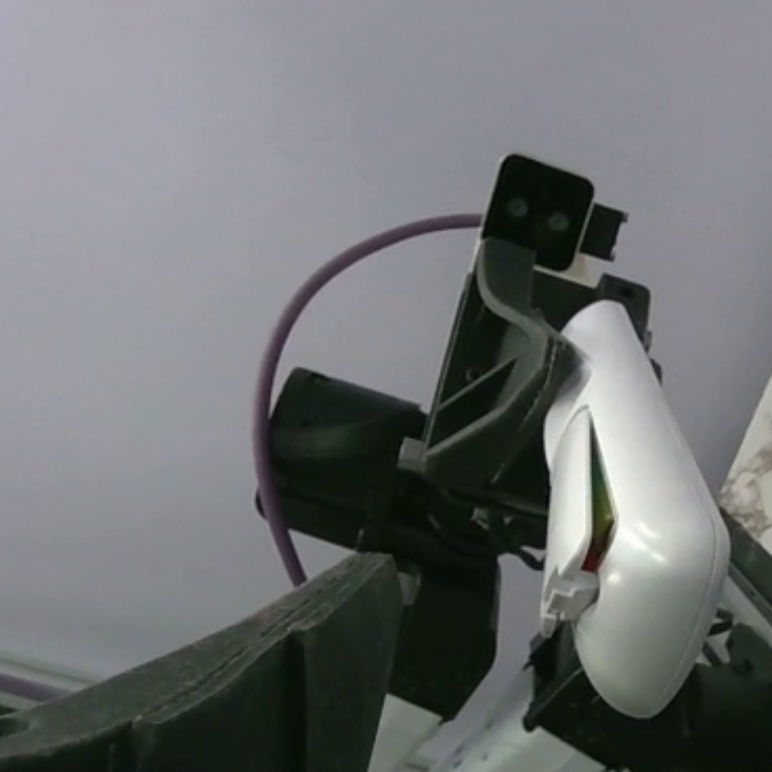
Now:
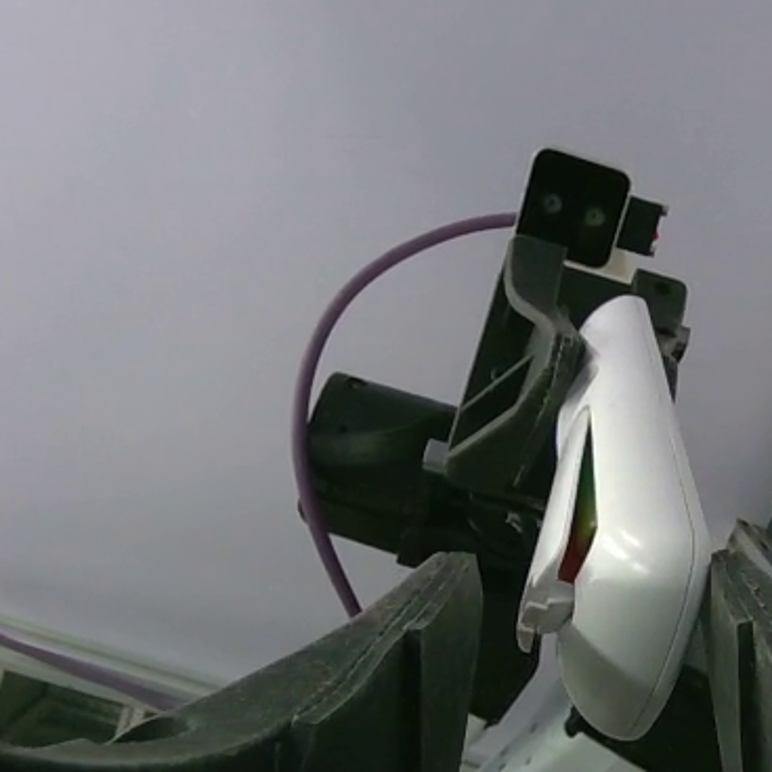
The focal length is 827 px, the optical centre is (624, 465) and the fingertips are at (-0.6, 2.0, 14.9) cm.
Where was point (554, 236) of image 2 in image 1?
[522, 239]
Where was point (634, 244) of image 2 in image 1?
[596, 249]
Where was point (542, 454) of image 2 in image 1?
[525, 452]
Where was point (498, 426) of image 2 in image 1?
[484, 425]
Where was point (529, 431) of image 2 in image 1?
[515, 430]
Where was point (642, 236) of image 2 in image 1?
[604, 241]
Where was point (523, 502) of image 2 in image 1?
[498, 499]
